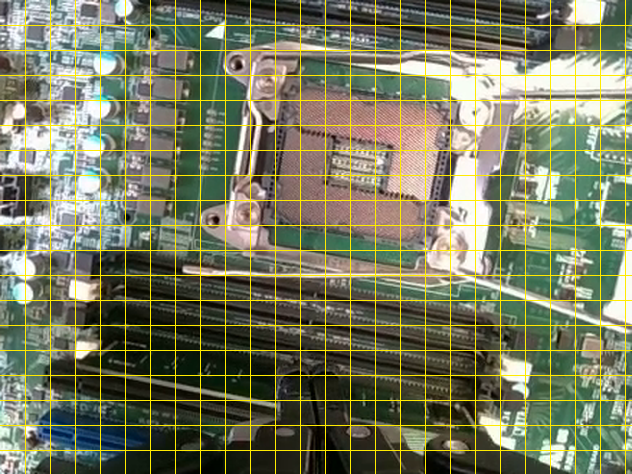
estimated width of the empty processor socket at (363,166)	58 mm
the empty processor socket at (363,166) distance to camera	197 mm
